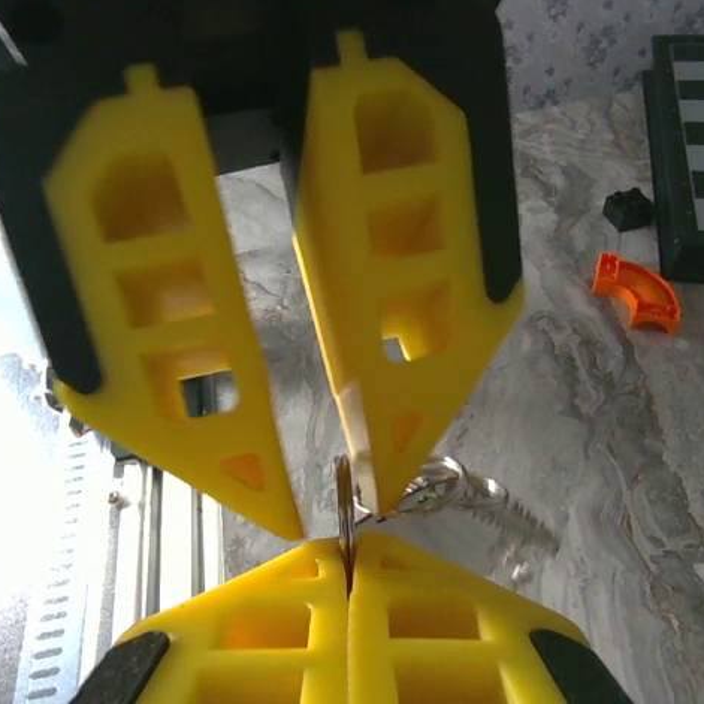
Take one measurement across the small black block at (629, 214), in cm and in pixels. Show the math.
Actual size ~ 3.6 cm
Opposite edges: (623, 192), (633, 229)
Size in the image = sqrt((633 - 623)**2 + (229 - 192)**2) = 38 px
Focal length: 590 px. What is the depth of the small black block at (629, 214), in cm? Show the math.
Distance from the camera = focal length * actual size / size in the image = 590 * 3.6 / 38 = 55.9 cm
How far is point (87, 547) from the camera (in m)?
0.405
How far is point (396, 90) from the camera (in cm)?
7.7
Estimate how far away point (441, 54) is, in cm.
7.7
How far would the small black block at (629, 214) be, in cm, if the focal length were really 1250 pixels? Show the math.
Distance from the camera = focal length * actual size / size in the image = 1250 * 3.6 / 38 = 118.4 cm
